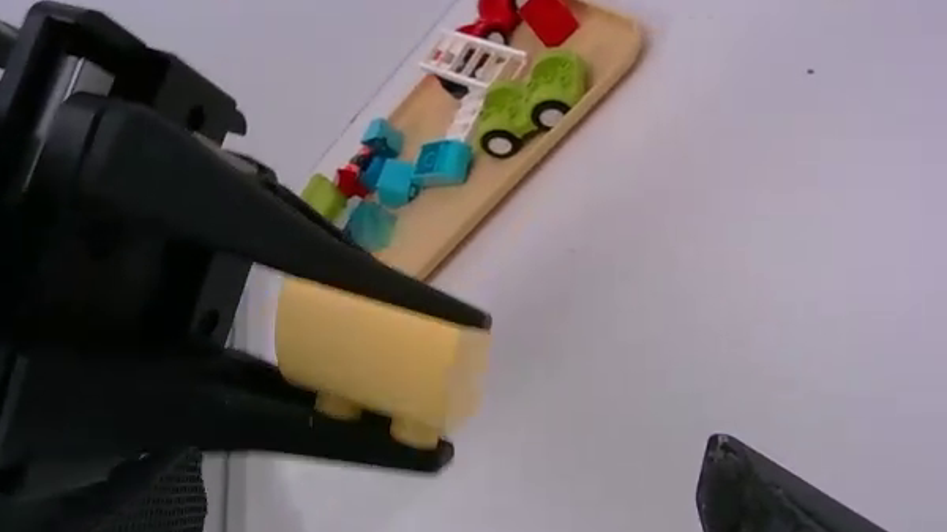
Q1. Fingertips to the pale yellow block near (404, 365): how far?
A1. It's 2.2 cm.

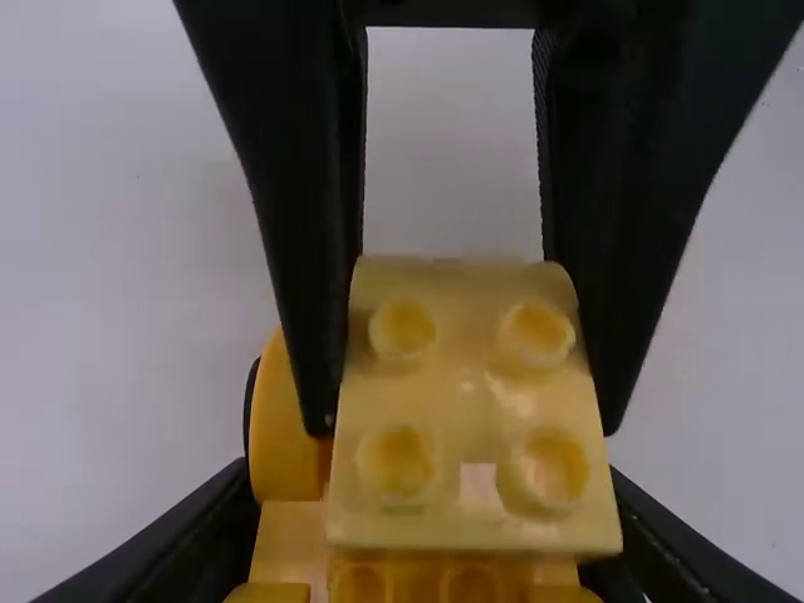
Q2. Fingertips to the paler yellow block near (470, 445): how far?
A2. It's 3.8 cm.

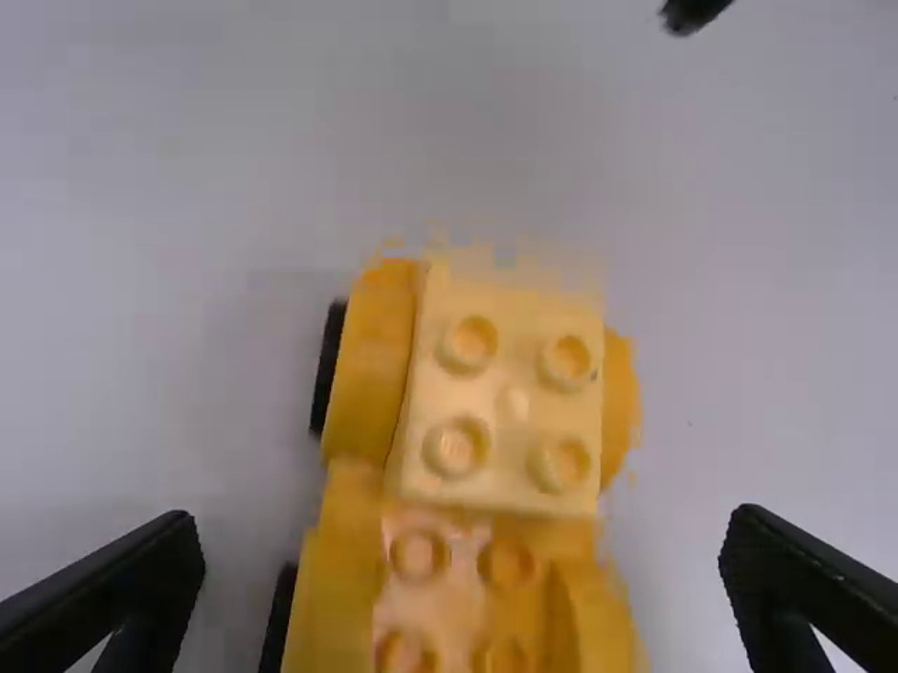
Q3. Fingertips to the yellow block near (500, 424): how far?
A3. It's 2.5 cm.

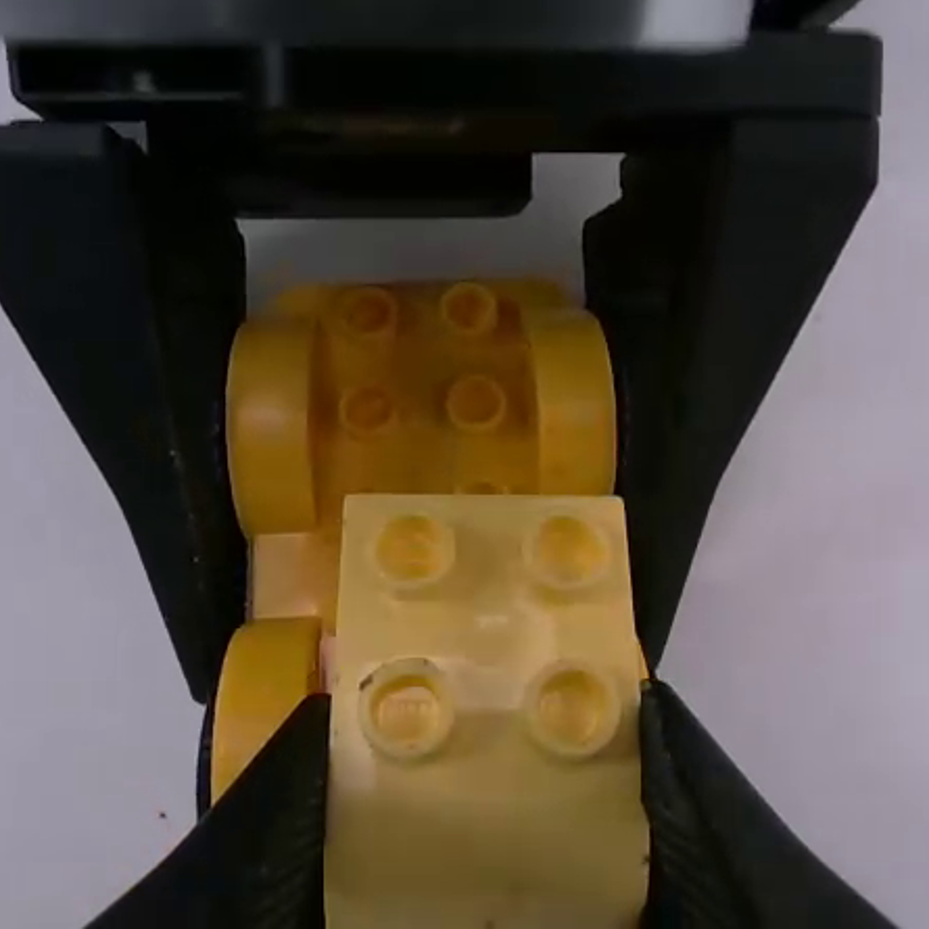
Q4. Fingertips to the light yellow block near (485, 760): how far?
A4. It's 1.1 cm.

